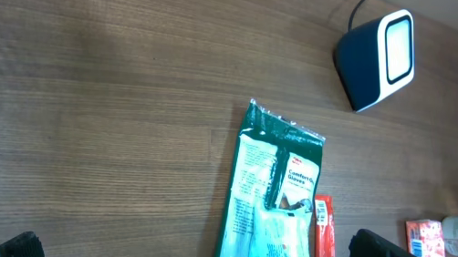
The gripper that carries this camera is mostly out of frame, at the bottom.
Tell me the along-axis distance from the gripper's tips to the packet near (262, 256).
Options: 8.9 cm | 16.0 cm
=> 16.0 cm
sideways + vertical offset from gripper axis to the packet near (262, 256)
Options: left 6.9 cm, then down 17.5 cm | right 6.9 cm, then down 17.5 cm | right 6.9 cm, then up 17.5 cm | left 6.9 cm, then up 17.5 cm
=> right 6.9 cm, then down 17.5 cm
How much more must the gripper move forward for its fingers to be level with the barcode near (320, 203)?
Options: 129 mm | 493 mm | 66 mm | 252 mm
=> 252 mm
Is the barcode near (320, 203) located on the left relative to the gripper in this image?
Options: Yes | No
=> No
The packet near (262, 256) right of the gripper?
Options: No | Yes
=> Yes
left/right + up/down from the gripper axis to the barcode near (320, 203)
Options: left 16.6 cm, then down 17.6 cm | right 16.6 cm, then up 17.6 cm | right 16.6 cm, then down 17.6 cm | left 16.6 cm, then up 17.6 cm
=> right 16.6 cm, then down 17.6 cm
